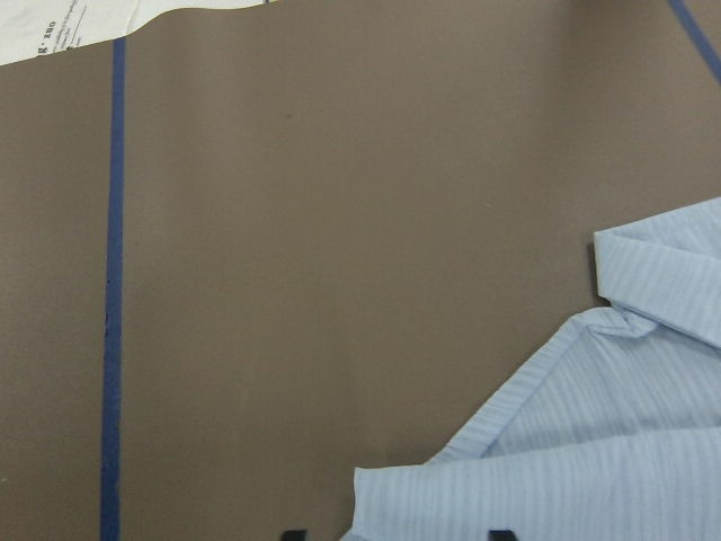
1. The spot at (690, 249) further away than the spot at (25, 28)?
No.
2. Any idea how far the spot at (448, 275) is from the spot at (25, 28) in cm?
Approx. 57.7 centimeters.
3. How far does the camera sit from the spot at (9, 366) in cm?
Approx. 29.9 centimeters.
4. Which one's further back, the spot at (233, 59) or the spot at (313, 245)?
The spot at (233, 59).
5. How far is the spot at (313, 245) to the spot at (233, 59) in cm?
Approx. 17.0 centimeters.
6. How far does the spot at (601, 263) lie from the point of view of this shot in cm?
Approx. 28.7 centimeters.
